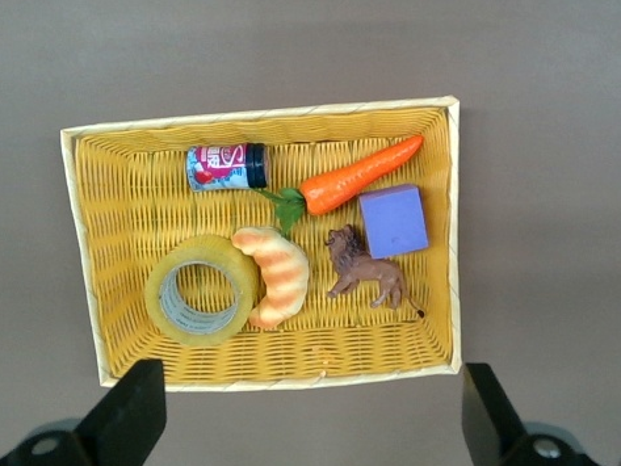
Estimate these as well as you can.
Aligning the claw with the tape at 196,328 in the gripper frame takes 6.1 inches left and 5.3 inches down.
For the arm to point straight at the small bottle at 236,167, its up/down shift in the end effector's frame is 1.6 inches up.
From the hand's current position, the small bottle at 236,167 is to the left.
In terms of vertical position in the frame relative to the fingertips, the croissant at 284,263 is further up.
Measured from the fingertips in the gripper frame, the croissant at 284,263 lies 2.3 inches left, 2.4 inches down and 14.7 inches forward.
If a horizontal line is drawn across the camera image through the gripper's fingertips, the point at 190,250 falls above it.
